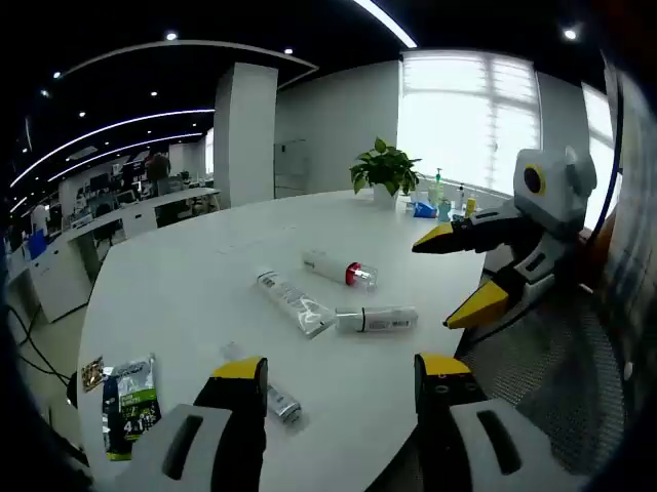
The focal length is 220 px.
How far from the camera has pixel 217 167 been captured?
97.47 inches

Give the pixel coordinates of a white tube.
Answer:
(376, 320)

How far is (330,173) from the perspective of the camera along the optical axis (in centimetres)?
299.9

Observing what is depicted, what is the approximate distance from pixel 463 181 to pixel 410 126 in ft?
3.017

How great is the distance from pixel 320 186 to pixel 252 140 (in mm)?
1239

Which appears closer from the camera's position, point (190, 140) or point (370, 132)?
point (370, 132)

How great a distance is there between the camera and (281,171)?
3534 mm

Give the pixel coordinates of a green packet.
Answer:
(128, 400)

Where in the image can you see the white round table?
(185, 288)

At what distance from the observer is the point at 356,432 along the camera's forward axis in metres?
0.157

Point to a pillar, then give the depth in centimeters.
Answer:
[246,133], 234.2 centimeters

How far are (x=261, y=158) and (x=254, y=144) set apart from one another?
23.6 centimetres

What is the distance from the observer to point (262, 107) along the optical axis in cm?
236.5

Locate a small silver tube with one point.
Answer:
(272,399)

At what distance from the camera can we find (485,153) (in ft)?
5.688

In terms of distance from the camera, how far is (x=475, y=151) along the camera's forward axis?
179.2cm

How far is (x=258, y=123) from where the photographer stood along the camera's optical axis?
94.98 inches

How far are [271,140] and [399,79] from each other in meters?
1.953

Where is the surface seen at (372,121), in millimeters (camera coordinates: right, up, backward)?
(440, 1802, -2399)

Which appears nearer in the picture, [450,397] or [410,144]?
[450,397]

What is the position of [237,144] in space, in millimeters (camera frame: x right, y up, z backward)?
(-1297, 1485, -2289)

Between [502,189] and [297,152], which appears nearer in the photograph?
[502,189]

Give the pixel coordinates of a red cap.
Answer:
[351,273]
